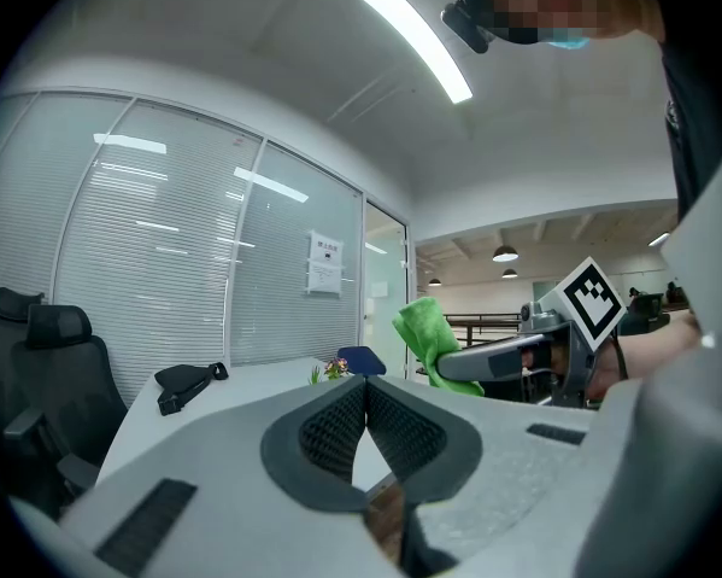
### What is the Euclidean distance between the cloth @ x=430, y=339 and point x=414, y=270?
About 246.6 centimetres.

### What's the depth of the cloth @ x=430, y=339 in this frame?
About 16.7 centimetres.

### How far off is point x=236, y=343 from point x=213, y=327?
About 16.6 centimetres.

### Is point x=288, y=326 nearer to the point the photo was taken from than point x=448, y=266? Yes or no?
Yes.

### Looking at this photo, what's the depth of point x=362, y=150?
About 189.4 centimetres.

